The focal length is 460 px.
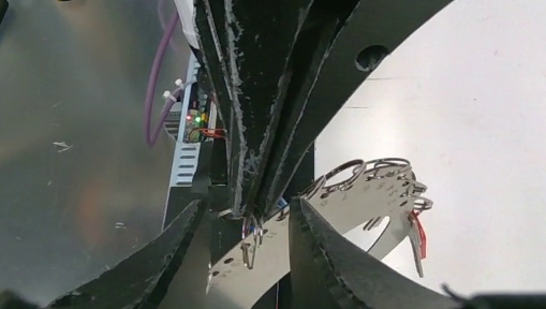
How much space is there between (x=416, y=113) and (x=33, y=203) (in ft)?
1.525

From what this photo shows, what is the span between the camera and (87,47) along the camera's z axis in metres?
0.653

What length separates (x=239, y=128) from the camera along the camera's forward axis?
13.9 centimetres

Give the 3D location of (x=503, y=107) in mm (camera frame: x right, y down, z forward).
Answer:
(261, -53, 535)

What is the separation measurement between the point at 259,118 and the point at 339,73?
0.026 m

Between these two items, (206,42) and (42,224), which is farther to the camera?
(42,224)

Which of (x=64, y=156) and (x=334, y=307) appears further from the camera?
(x=64, y=156)

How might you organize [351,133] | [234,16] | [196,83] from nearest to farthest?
1. [234,16]
2. [351,133]
3. [196,83]

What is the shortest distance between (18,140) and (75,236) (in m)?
0.173

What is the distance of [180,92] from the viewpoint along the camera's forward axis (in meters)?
0.591

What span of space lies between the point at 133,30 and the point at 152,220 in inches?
11.81

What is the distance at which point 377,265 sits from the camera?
0.092m

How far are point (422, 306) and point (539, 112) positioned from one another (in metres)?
0.538

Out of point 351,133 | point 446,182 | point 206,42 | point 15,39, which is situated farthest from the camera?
point 15,39

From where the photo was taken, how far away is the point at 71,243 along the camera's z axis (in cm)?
50.9

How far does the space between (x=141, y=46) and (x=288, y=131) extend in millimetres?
557

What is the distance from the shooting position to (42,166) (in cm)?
56.3

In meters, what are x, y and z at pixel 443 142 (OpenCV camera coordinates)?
(0.189, -0.014, 0.522)

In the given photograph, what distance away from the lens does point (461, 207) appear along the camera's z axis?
484 millimetres

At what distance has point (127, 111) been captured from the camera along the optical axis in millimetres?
590

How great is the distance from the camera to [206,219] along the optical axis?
13.1 centimetres

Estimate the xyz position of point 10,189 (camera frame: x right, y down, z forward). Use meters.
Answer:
(-0.323, 0.043, 0.552)
